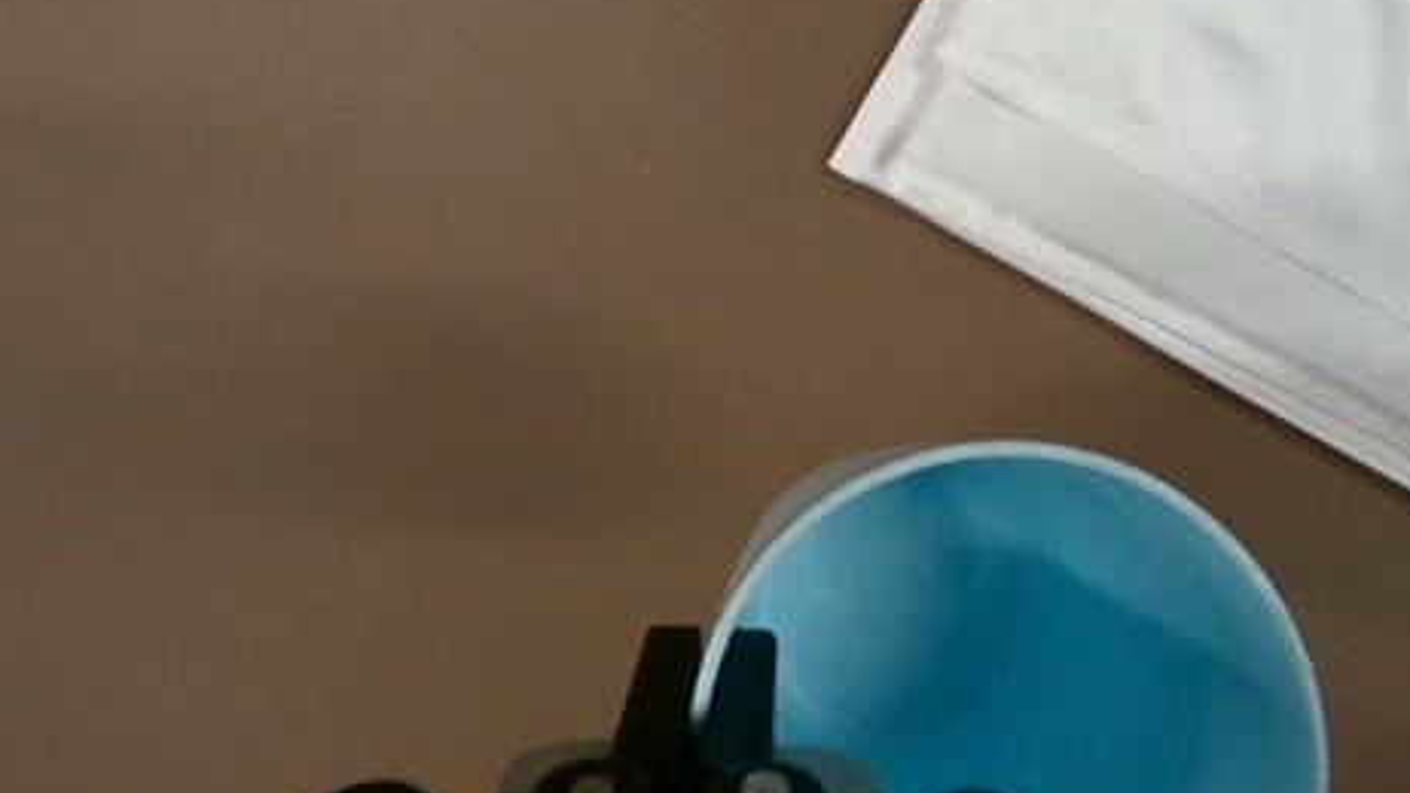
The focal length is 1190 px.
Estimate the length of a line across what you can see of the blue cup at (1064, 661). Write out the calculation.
Physical size: about 7.8 cm
Edges: (746, 555), (1324, 749)
Apparent size = sqrt((1324 - 746)^2 + (749 - 555)^2) = 610 px
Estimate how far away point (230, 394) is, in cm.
36.5
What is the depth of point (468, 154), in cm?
34.9
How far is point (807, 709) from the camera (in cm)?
20.6
